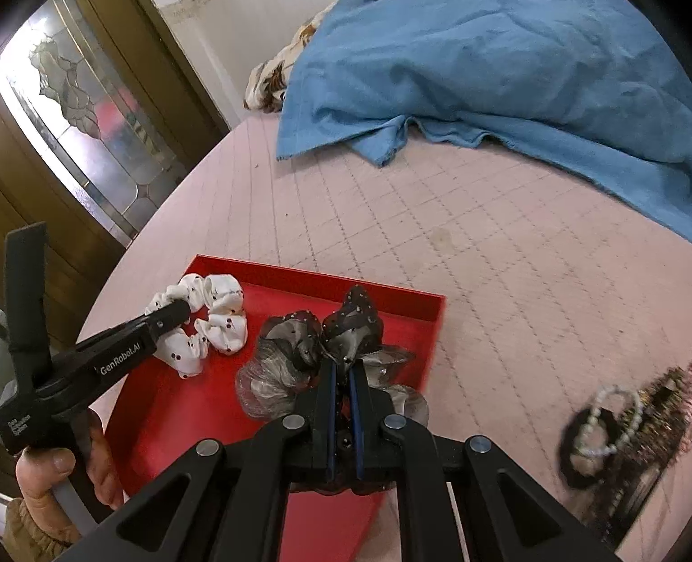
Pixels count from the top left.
1. What's the distance from my viewpoint to the grey-brown sheer scrunchie at [288, 357]?
around 119 mm
2. Tell me: point [144, 120] or point [433, 328], which is nearer the camera?
point [433, 328]
3. Tell me the distance from the camera to point [395, 504].
around 125 mm
